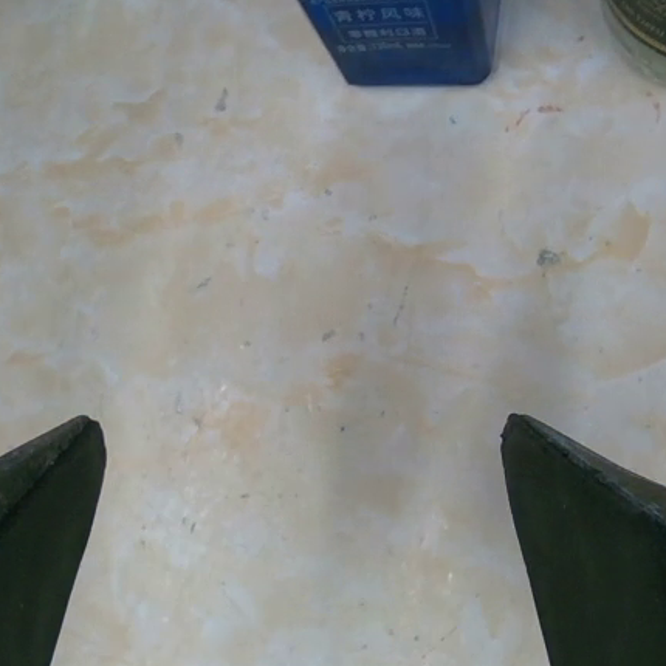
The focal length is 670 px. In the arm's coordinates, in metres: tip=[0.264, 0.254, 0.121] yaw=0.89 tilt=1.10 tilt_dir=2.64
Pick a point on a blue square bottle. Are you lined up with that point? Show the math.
Blue square bottle: pixel (392, 16)
Where the gripper would land if it went straight down: (405, 446)
Error right in the picture ≈ 0.012 m
Error up in the picture ≈ 0.135 m
Picture right, in the arm's axes = (cos(yaw), sin(yaw)) = (cos(0.89), sin(0.89)) = (0.629, 0.777)
Picture up, in the arm's axes = (-sin(yaw), cos(yaw)) = (-0.777, 0.629)
Move = error right × picture right + error up × picture up = 0.012 × (0.629, 0.777) + 0.135 × (-0.777, 0.629) = (-0.097, 0.094) m
Goal = tip + move = (0.264, 0.254) + (-0.097, 0.094) = (0.167, 0.348) m
Distance to move = √((-0.097)² + 0.094²) = 0.135 m
Lined up (within 0.02 m)? 0.135 ≥ 0.02, so no
